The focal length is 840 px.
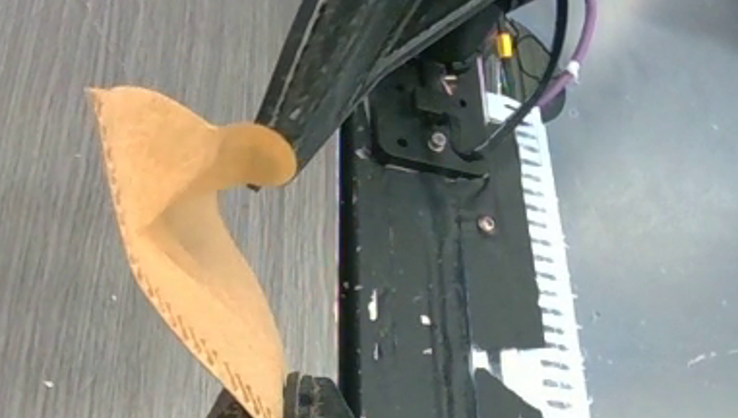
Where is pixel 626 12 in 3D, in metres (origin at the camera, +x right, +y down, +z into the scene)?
(0.186, -0.142, 0.641)

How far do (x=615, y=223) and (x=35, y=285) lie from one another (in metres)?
0.34

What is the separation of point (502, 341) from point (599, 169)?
0.16 meters

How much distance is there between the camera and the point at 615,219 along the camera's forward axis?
0.52 m

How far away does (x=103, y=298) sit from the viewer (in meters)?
0.36

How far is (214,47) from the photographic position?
0.47 m

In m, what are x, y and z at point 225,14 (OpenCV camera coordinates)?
(-0.083, -0.110, 0.483)

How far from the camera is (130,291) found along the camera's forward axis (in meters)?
0.37

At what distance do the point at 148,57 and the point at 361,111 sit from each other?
0.396ft

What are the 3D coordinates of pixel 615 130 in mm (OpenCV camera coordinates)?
(158, -50, 564)

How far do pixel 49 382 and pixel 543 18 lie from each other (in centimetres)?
42.0

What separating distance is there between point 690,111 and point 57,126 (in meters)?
0.43

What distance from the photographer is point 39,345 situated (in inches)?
13.35

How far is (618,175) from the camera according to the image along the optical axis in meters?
0.54

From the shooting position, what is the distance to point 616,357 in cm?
46.1

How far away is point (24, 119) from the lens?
394 millimetres

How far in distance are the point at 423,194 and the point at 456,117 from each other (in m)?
0.05

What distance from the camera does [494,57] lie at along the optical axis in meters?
0.56
